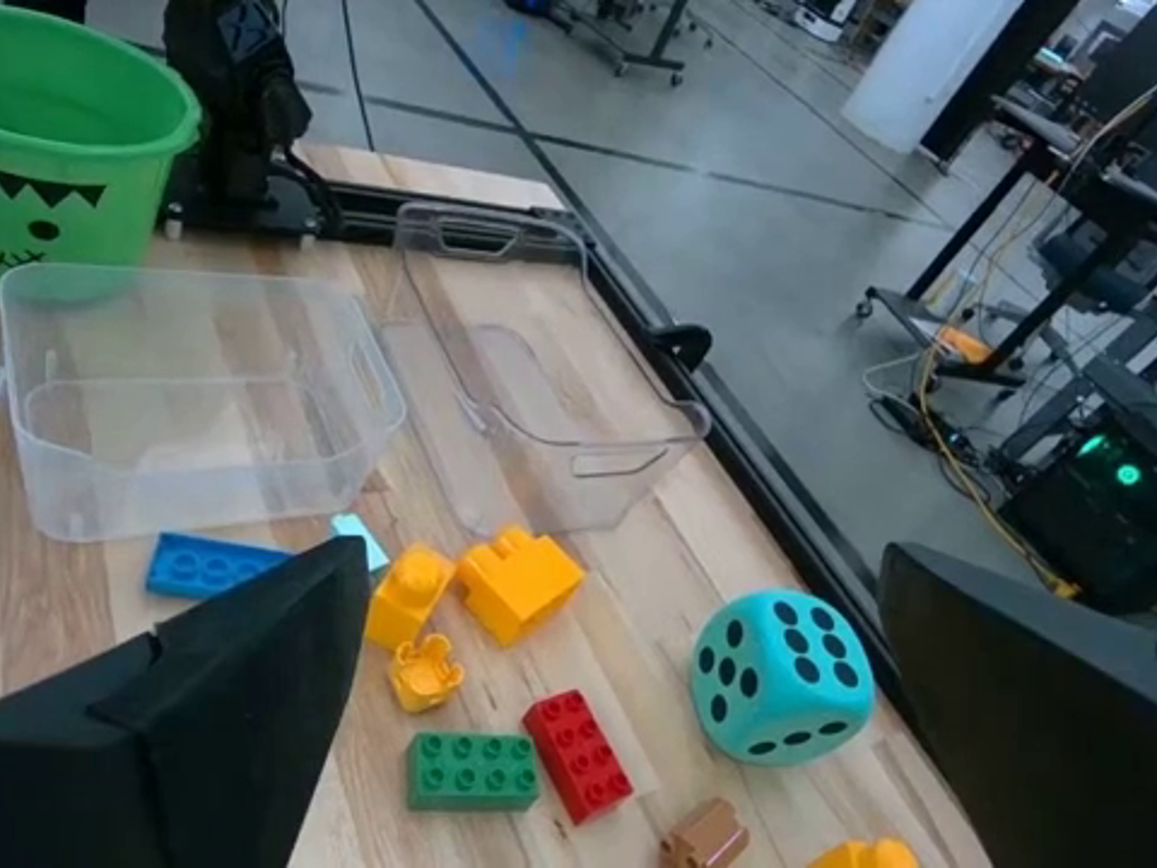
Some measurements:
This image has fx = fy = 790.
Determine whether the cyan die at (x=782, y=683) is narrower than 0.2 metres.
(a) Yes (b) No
(a) Yes
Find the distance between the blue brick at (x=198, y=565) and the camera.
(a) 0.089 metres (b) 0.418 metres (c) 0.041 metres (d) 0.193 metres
(b) 0.418 metres
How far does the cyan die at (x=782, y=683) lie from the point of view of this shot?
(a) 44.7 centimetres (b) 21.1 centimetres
(a) 44.7 centimetres
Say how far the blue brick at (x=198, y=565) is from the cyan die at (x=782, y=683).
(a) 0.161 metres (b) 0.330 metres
(b) 0.330 metres
